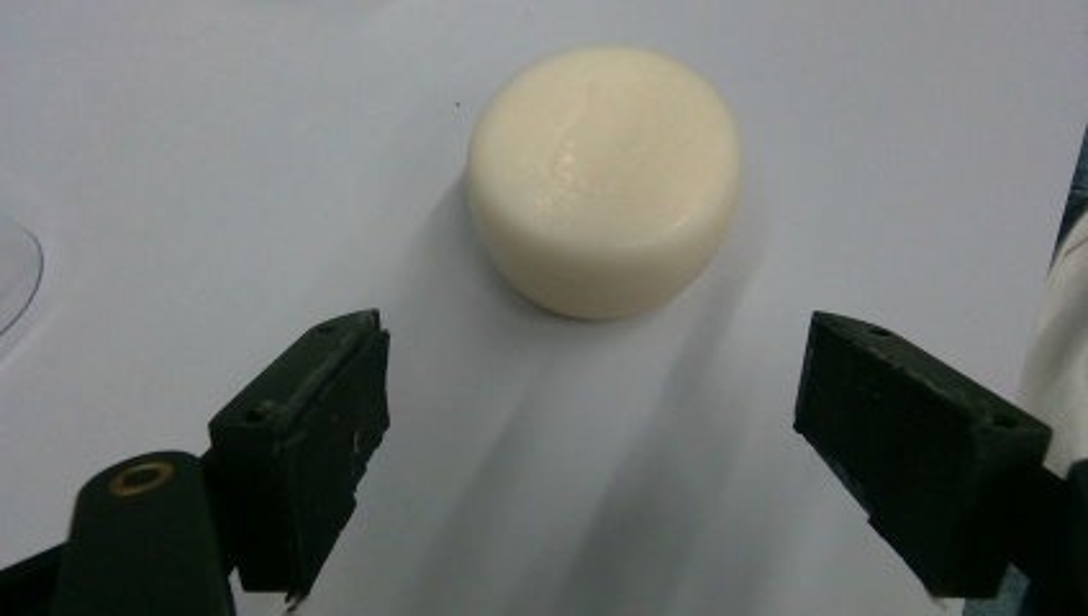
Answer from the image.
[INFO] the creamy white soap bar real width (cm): 6.0
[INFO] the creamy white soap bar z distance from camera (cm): 12.4
